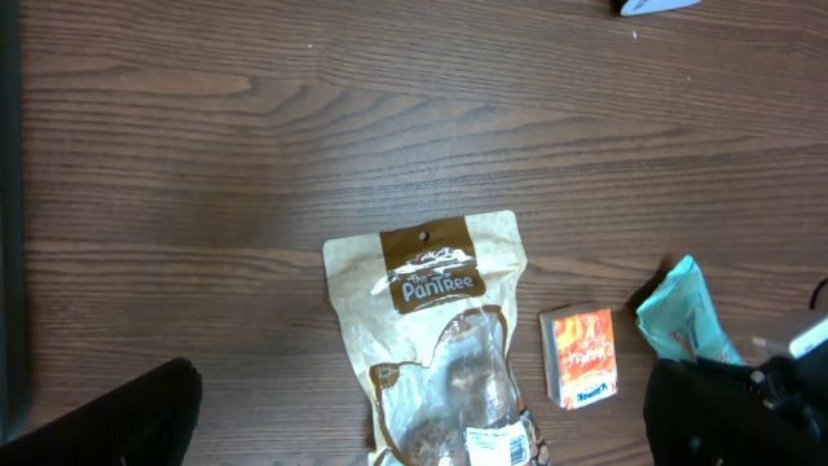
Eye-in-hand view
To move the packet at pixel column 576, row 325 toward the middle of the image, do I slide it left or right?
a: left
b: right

a

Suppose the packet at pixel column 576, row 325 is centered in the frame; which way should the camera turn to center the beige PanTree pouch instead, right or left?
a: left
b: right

a

